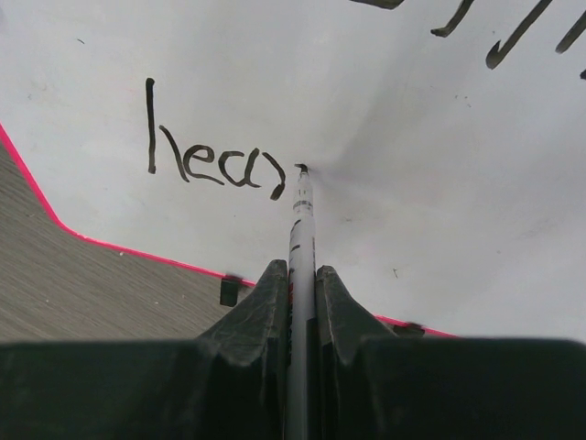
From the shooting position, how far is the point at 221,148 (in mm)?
190

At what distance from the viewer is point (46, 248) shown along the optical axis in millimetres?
335

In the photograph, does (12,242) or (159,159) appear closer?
(159,159)

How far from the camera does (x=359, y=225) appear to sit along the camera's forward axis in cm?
21.3

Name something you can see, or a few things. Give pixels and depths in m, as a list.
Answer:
- marker (302, 215): 0.161 m

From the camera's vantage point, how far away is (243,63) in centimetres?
14.8

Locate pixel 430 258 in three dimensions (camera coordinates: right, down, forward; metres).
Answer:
(0.079, 0.022, 0.224)

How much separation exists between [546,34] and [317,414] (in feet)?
0.409

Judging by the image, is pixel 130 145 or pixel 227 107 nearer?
pixel 227 107

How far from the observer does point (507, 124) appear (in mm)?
142

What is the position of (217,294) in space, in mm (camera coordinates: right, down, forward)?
(-62, 62, 332)

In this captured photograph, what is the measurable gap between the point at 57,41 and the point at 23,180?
0.693ft

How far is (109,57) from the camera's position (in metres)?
0.161

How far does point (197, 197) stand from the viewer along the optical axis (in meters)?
0.226

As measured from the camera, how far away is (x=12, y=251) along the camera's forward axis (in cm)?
33.7

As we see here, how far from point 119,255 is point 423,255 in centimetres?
24.4

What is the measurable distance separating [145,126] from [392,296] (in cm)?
18.5
